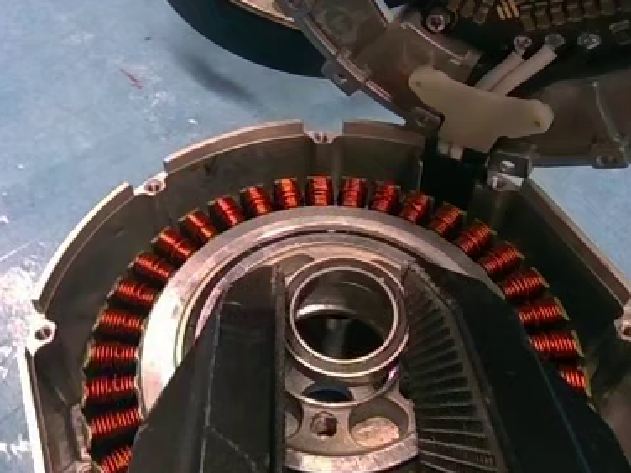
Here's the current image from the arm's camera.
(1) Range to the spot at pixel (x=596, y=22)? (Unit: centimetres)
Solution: 11 centimetres
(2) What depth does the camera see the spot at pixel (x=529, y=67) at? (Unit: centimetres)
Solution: 11 centimetres
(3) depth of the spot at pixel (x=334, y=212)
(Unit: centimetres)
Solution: 13 centimetres
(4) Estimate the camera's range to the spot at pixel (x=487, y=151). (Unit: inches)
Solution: 5 inches
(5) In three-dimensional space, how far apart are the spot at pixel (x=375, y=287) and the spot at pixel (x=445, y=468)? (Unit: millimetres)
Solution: 36 millimetres
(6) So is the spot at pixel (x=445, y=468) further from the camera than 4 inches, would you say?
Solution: No
